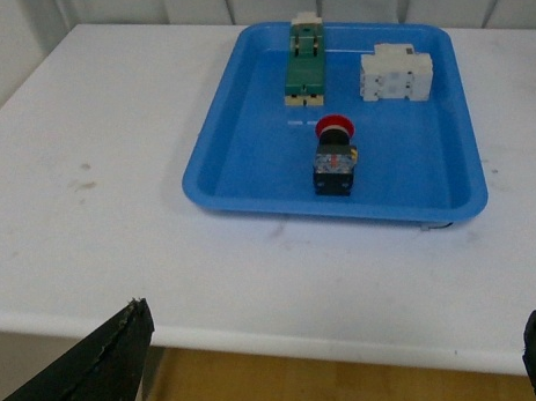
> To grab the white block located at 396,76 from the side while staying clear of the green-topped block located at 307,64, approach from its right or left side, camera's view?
right
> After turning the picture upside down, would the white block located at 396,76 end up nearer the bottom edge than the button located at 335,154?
yes
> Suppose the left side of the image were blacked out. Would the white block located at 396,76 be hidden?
no
